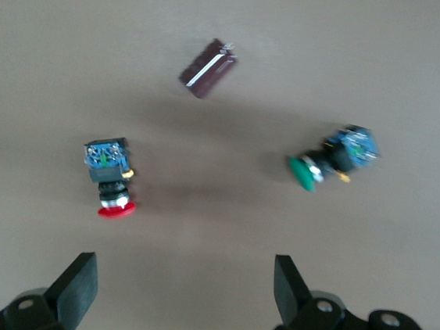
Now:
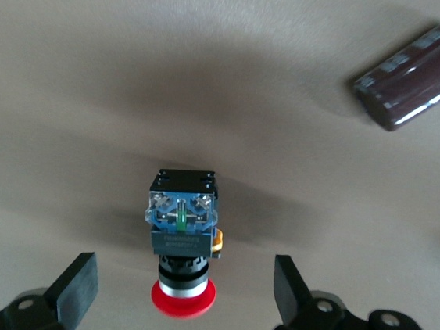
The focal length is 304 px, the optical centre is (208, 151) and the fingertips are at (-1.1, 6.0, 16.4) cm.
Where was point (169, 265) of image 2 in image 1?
[103, 188]
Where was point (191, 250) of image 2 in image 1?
[112, 177]
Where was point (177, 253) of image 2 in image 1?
[105, 180]
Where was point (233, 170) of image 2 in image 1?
[136, 136]
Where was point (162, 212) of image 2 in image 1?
[93, 157]
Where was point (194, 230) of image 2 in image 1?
[111, 165]
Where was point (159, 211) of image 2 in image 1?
[91, 157]
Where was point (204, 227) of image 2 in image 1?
[116, 162]
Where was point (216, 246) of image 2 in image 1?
[126, 174]
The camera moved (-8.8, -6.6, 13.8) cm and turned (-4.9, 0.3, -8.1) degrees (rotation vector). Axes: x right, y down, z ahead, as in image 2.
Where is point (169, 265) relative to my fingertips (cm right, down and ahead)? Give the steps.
Same point in image 1: (103, 188)
Lens distortion: small
Corrected for the turn = (103, 188) rotated by (4.9, -0.3, 8.1) degrees = (99, 147)
Parallax in y = 147 - 265 = -118 px
Pixels from centre = 147 - 151 = -4 px
Depth = (focal length * move down - pixels from centre * move ahead) / parallax = (304 * (-6.6) - (-4) * 13.8) / (-118) = (-2006.4 - (-55.2)) / (-118) = -1951.2 / (-118) = 16.5 cm
Right of the camera = (x - centre x) * depth / focal length = (169 - 208) * 16.5 / 304 = -2.1 cm
Down from the camera = (y - centre y) * depth / focal length = (265 - 151) * 16.5 / 304 = 6.2 cm
From the fingertips = (right, down, depth) - fingertips = (-2.1, 6.2, 16.5) - (-1.1, 6.0, 16.4) = (-1.0, 0.2, 0.1) cm
Would closing now pinch that exact spot? yes
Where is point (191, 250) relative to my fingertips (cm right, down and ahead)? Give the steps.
Same point in image 1: (112, 177)
Lens distortion: small
Corrected for the turn = (112, 177) rotated by (4.9, -0.3, 8.1) degrees = (110, 137)
Parallax in y = 137 - 250 = -113 px
Pixels from centre = 137 - 151 = -14 px
Depth = (focal length * move down - pixels from centre * move ahead) / parallax = (304 * (-6.6) - (-14) * 13.8) / (-113) = (-2006.4 - (-193.2)) / (-113) = -1813.2 / (-113) = 16.0 cm
Right of the camera = (x - centre x) * depth / focal length = (191 - 208) * 16.0 / 304 = -0.9 cm
Down from the camera = (y - centre y) * depth / focal length = (250 - 151) * 16.0 / 304 = 5.2 cm
From the fingertips = (right, down, depth) - fingertips = (-0.9, 5.2, 16.0) - (-1.1, 6.0, 16.4) = (0.2, -0.8, -0.4) cm
Would closing now pinch that exact spot? yes
